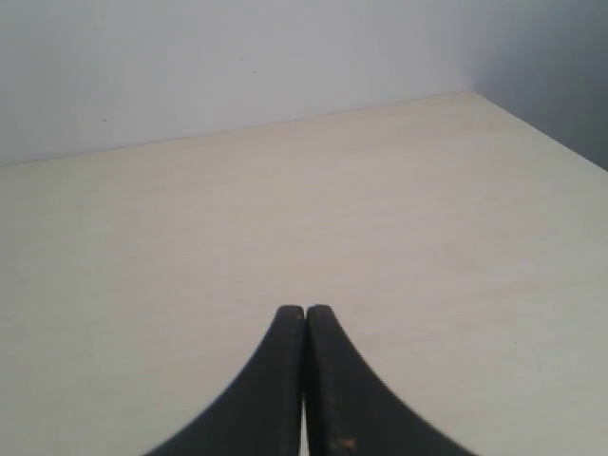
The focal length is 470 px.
> How far back from the lens is point (x=381, y=259) (millimetres)? Reply in plain English.
410mm.
> Determine whether point (x=545, y=325) is positioned farther from the camera than point (x=49, y=241). True or false?
False
> Quick check: how far is point (x=545, y=325) from point (x=471, y=226) (millimetres)? Reply in plain English.
It comes to 123mm.
